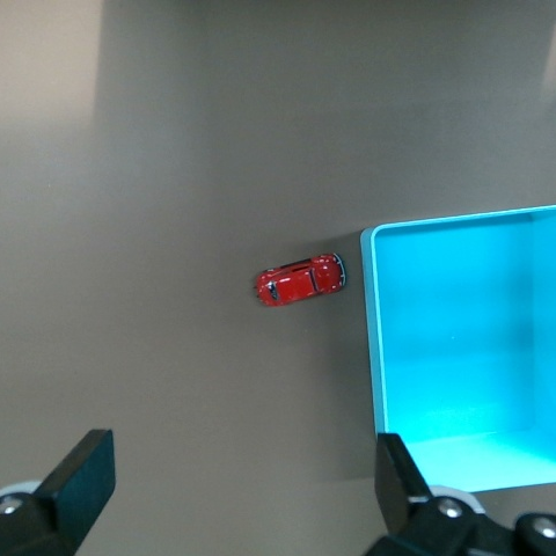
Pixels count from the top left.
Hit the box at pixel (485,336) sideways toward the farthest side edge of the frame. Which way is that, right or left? left
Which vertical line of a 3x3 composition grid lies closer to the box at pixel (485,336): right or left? right
